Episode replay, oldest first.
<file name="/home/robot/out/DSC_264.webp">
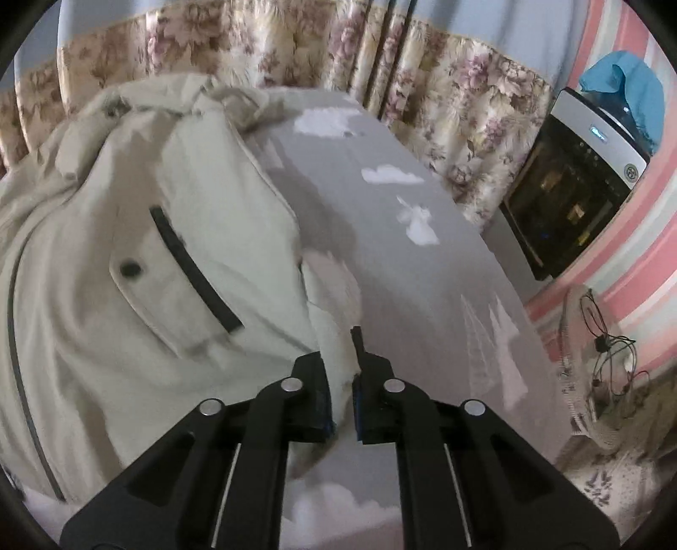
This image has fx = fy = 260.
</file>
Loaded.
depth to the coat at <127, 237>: 15.6 centimetres
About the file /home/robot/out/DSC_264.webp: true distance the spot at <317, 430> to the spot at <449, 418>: 3.9 centimetres
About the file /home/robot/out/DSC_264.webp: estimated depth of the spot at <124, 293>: 13.1 centimetres
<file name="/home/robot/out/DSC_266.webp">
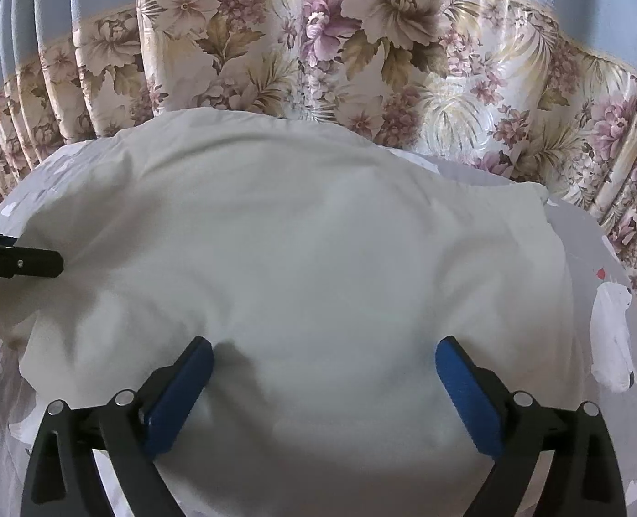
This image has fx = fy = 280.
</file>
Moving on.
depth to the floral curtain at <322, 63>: 29.8 centimetres
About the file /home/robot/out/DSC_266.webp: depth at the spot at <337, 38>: 26.8 centimetres
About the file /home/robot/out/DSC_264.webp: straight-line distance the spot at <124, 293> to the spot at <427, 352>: 20.8 centimetres
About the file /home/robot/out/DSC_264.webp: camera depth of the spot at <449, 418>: 6.4 centimetres
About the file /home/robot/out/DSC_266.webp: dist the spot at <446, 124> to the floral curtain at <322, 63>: 20.4 centimetres
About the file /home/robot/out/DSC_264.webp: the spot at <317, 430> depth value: 6.2 centimetres
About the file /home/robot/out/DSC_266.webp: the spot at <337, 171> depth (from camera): 17.0 centimetres
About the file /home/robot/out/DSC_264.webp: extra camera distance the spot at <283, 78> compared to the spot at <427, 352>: 33.8 centimetres
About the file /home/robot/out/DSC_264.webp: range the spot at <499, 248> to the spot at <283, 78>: 85.6 centimetres
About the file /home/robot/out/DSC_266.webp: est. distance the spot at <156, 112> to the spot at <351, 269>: 40.5 centimetres
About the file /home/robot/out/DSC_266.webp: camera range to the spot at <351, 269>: 13.6 centimetres
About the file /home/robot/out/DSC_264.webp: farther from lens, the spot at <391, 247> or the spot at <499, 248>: the spot at <499, 248>
